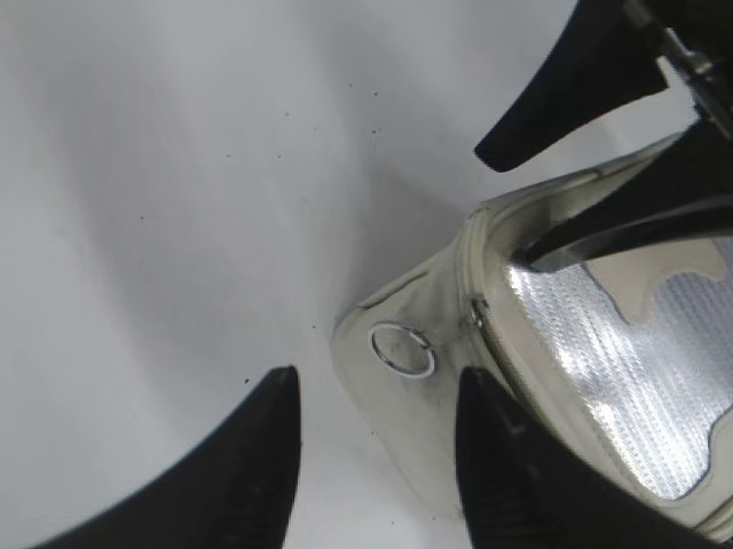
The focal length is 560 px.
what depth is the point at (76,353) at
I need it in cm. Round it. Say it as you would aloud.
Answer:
twenty-seven centimetres
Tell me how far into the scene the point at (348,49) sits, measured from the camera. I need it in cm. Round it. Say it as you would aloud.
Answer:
forty centimetres
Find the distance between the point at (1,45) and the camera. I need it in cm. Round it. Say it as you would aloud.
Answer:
thirty centimetres
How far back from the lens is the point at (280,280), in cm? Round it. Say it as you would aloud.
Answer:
thirty-two centimetres
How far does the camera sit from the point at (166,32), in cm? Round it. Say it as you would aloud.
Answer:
thirty-four centimetres
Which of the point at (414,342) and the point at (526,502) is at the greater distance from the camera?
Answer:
the point at (414,342)
